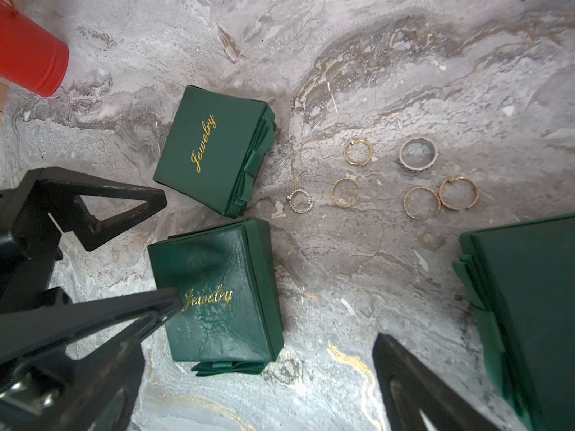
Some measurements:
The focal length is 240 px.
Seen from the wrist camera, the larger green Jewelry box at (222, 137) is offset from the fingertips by 33 mm left.
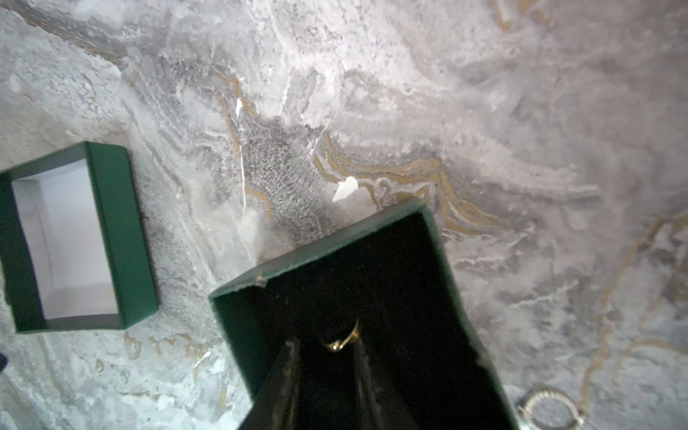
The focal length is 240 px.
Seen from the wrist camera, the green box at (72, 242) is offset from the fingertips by 158 mm left.
